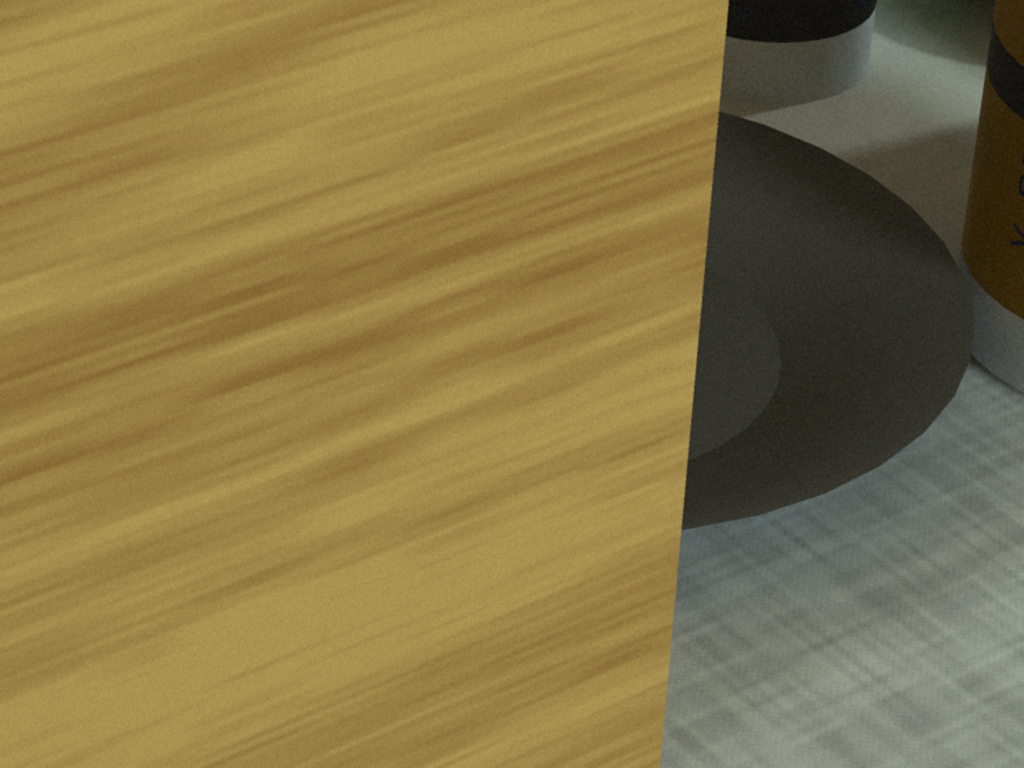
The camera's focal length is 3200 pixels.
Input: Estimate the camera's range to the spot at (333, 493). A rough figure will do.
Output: about 35 cm
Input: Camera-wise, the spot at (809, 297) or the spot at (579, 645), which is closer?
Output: the spot at (579, 645)
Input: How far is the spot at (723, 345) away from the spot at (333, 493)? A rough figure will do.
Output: about 26 cm
